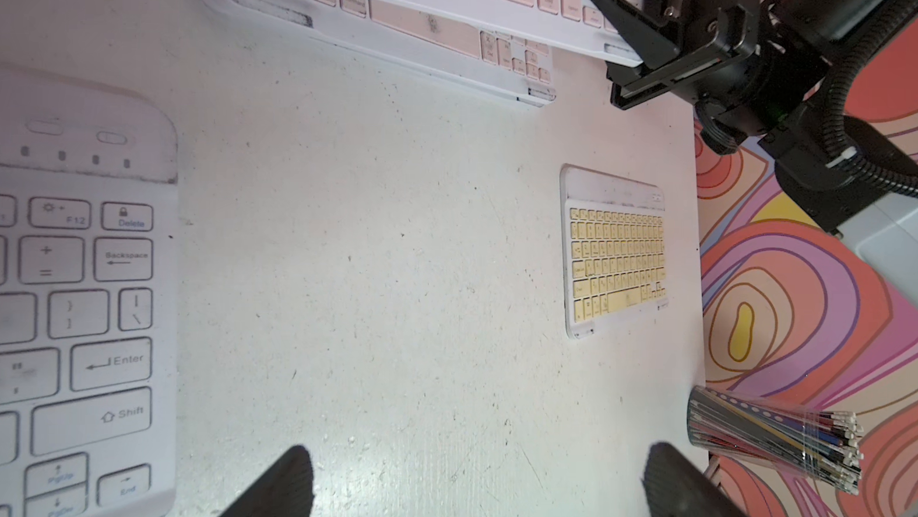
1. How far does the white keypad seen at (24, 372) sit to either side of the jaws? A rough figure will do.
For the fingers to line up with the white keypad seen at (24, 372), the hand should shift 146 mm to the left.
2. fingertips to the yellow-keyed keypad seen at (618, 270) under 800 mm?
yes
3. How far does the arm still need to advance before the fingertips are even with the white keypad seen at (24, 372)? A rough figure will do.
The approach depth from the fingertips to the white keypad seen at (24, 372) is about 32 mm.
